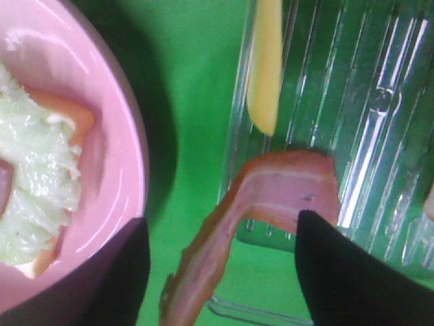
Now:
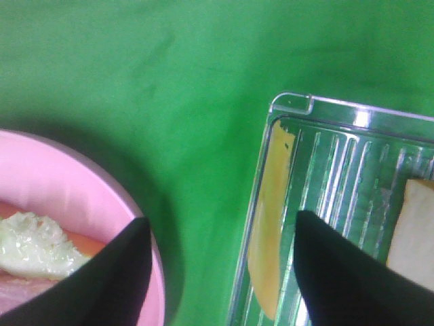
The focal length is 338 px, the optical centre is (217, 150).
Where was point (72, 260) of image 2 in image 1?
[28, 113]
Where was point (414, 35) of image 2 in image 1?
out of view
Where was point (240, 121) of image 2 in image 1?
out of view
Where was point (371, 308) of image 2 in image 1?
on the gripper
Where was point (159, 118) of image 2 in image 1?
out of view
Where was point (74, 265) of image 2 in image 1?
[32, 120]
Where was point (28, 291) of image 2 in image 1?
out of view
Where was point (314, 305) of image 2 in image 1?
on the gripper
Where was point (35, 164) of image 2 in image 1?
out of view
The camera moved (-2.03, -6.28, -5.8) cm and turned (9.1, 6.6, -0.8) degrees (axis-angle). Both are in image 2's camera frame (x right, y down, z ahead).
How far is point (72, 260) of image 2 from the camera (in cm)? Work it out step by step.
Same point in image 1: (28, 113)
Lens distortion: small
Without the rotation = (28, 113) rotated by (-9.1, -6.6, 0.8) degrees = (-25, 163)
Parallax in x = -25 - 72 = -97 px
Pixels from centre = -25 - 217 = -242 px
Depth = (focal length * move right - pixels from centre * move ahead) / parallax = (338 * (-2.03) - (-242) * (-5.8)) / (-97) = (-686.14 - 1403.6) / (-97) = -2089.74 / (-97) = 21.5 cm
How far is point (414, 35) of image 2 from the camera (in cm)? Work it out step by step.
Same point in image 1: out of view, so can't triangulate
Estimated depth ≈ 21.4 cm
